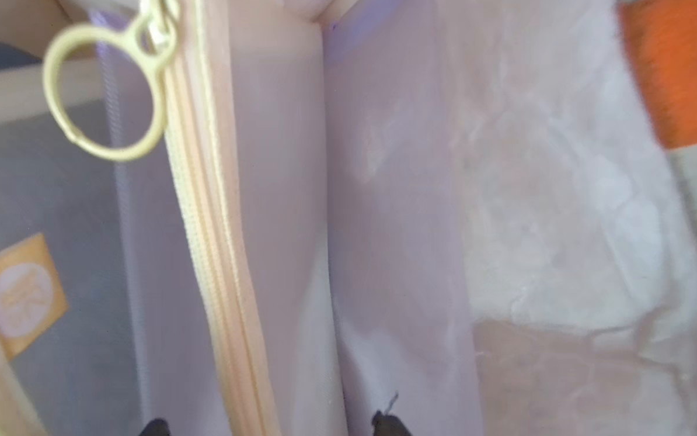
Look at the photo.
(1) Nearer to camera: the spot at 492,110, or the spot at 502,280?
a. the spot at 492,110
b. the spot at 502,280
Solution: a. the spot at 492,110
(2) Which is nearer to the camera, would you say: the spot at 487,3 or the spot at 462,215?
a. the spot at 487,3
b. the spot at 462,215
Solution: a. the spot at 487,3
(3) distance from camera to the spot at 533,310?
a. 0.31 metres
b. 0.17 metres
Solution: b. 0.17 metres
